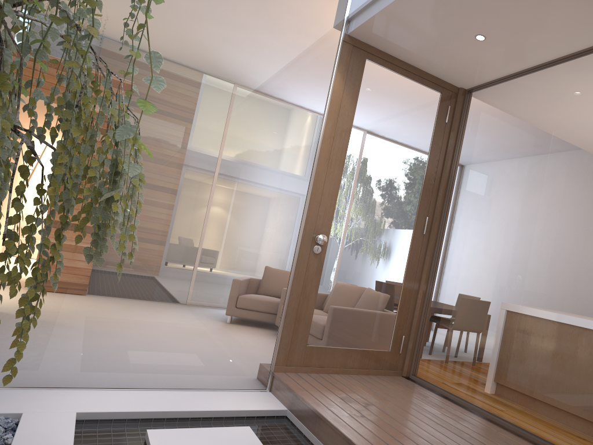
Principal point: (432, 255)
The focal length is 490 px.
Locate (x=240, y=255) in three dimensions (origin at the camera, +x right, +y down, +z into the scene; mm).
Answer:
(-1281, 2, 3232)

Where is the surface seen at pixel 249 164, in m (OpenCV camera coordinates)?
(-1.23, -0.60, 3.22)

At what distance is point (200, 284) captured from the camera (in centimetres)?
311

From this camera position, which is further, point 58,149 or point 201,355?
point 201,355

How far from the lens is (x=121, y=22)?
9.07 feet

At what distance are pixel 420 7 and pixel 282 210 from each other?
158 centimetres

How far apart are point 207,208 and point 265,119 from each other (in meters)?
0.70

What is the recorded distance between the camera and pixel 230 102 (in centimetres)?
312

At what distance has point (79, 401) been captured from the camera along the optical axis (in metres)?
2.61

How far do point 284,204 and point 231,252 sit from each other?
47 cm

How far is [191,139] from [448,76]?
1.99 m

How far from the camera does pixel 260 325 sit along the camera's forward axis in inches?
132

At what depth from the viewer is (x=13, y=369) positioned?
3.50 feet

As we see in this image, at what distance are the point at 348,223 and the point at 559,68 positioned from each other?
1.84 m

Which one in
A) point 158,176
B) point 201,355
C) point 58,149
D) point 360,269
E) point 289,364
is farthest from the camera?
point 360,269

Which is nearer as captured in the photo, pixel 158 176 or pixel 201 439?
pixel 201 439

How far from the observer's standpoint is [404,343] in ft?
13.2

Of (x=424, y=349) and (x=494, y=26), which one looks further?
(x=424, y=349)

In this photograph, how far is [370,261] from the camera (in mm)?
3793

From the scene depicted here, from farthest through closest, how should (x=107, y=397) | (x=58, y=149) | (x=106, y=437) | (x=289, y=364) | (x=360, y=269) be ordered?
(x=360, y=269)
(x=289, y=364)
(x=107, y=397)
(x=106, y=437)
(x=58, y=149)

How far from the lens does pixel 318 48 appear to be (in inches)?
135

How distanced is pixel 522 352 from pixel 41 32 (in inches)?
107

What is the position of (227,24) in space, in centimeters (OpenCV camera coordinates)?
(-133, -146, 308)
